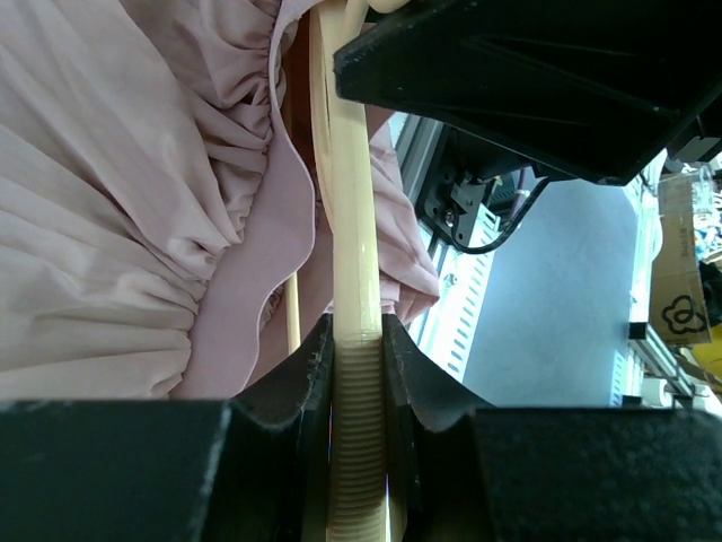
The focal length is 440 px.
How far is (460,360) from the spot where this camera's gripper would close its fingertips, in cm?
27.8

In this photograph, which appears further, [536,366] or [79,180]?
[536,366]

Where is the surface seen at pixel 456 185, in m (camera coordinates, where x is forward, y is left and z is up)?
(0.401, -0.087, 0.074)

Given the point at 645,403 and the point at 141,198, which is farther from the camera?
the point at 645,403

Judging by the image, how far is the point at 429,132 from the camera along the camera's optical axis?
16.37 inches

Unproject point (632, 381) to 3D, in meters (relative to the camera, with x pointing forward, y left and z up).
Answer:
(0.683, -0.429, -0.180)

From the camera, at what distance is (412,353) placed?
107 mm

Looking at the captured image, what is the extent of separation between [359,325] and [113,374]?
0.422 feet

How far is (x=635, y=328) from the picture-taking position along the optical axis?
0.69 metres

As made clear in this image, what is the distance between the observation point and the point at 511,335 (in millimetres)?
462

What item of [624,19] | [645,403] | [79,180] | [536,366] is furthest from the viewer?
[645,403]

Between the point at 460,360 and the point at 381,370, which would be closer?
the point at 381,370

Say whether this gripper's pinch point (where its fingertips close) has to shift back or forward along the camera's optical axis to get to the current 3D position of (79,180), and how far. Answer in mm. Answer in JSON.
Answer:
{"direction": "forward", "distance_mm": 33}

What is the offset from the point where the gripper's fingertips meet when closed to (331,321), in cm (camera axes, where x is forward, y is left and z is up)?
(-1.2, 0.7, 0.1)

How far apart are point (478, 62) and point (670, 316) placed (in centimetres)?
107.3

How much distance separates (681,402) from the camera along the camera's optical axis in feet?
2.70

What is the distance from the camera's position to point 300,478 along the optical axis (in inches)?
2.27

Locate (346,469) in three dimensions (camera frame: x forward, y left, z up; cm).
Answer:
(10.1, 0.3, -4.7)

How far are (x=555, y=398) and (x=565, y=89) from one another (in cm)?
49.0

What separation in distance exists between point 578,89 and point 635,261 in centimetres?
78.0

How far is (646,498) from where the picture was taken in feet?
0.10

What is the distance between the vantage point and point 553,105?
0.10 m

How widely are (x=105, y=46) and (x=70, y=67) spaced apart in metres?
0.02

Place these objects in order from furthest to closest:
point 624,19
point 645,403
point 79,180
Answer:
point 645,403 → point 79,180 → point 624,19

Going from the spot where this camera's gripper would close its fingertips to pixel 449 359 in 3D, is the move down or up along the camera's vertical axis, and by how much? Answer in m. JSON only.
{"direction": "down", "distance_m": 0.065}

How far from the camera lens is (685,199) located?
0.99 meters

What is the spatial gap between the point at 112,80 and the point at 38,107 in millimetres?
30
